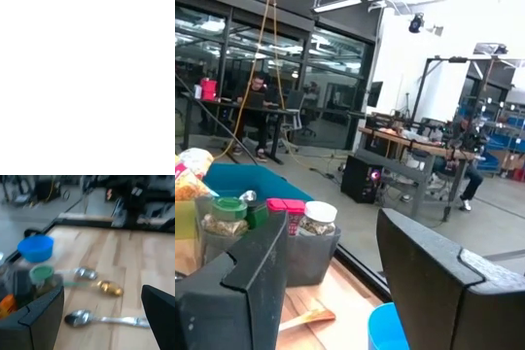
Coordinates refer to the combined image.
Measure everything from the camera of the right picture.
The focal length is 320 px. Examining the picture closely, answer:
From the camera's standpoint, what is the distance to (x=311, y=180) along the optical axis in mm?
4171

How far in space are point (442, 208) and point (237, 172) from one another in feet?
11.478

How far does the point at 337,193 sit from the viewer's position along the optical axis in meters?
3.862

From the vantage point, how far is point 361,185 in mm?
3688

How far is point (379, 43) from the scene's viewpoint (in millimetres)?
5327

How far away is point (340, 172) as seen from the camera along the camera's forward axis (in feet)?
15.585

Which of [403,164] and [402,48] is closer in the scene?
[403,164]

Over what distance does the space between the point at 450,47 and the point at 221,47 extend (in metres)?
3.475

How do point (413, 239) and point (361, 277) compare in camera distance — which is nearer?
point (413, 239)

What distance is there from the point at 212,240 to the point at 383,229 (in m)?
0.319

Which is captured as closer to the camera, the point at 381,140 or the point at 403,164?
the point at 403,164

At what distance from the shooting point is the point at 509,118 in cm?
568.7

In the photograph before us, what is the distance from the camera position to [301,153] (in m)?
5.397

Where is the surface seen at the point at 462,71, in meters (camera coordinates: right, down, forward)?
(1.542, -1.438, 4.565)

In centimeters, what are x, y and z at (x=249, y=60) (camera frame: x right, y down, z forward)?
(-139.7, -159.2, 422.8)

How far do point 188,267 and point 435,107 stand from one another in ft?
14.665

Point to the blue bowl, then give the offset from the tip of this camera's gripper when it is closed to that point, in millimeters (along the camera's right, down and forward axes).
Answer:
[386,330], offset (43, 154, 246)

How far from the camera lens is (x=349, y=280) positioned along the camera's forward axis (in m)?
0.483
